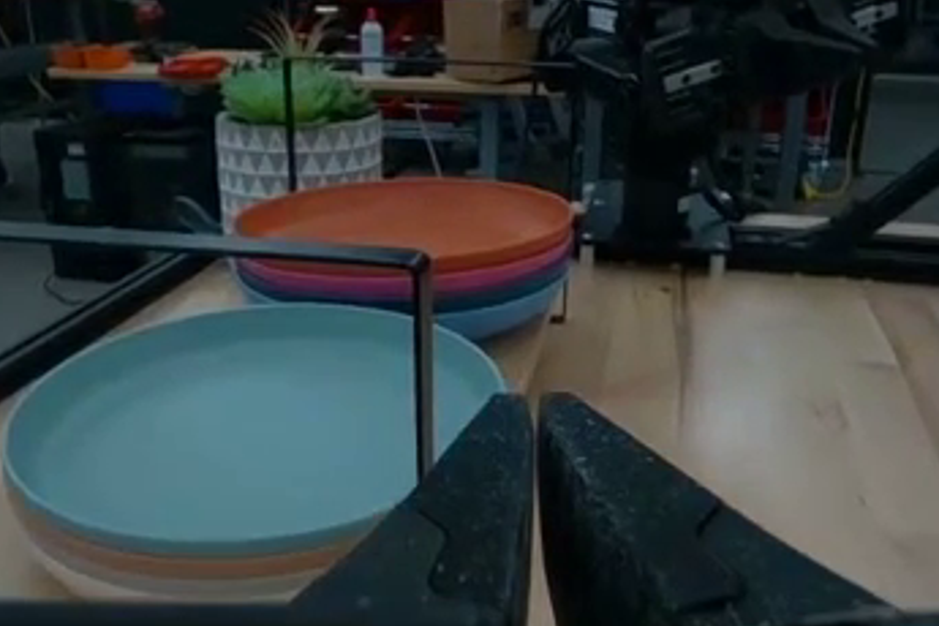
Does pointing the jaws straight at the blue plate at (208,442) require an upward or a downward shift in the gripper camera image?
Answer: down
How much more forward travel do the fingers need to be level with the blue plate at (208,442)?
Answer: 23.2 centimetres
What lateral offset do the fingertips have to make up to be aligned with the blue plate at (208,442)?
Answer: 12.1 centimetres left
